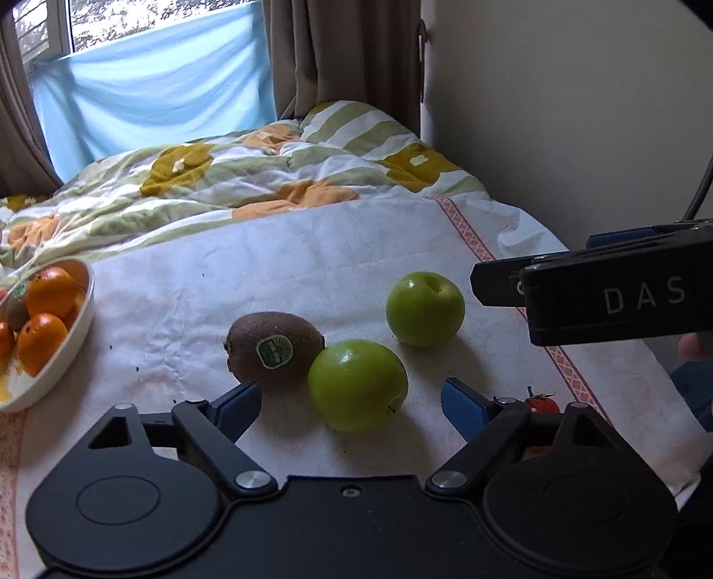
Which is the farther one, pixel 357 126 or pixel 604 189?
pixel 357 126

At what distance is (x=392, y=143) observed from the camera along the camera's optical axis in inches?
36.17

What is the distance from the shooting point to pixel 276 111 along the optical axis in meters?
1.181

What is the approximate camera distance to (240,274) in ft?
0.967

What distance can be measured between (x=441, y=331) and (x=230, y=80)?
1497 millimetres

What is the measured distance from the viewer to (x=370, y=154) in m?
0.933

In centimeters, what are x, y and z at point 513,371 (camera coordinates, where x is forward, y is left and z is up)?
(22.1, -11.9, -4.6)

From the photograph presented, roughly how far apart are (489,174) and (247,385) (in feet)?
3.617

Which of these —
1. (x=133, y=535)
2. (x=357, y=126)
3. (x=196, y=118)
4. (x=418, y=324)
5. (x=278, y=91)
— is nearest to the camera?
(x=133, y=535)

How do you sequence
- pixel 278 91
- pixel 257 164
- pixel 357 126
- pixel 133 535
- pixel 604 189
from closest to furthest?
1. pixel 133 535
2. pixel 604 189
3. pixel 257 164
4. pixel 357 126
5. pixel 278 91

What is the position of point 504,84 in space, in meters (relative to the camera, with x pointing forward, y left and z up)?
(0.747, -0.460, 0.675)

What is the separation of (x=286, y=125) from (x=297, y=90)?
0.147m

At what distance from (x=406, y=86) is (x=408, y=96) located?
0.048 metres

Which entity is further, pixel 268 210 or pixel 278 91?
pixel 278 91

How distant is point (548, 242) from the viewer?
10.53 inches

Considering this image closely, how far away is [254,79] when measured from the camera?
116.5 centimetres

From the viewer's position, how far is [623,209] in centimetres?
52.3

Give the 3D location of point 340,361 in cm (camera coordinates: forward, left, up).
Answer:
(17.6, 0.6, -2.8)

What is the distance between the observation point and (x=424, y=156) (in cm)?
83.0

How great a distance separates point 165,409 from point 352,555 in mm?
206

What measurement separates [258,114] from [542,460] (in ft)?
5.261

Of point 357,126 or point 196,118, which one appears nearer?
point 357,126

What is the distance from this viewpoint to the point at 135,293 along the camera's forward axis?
0.913 ft
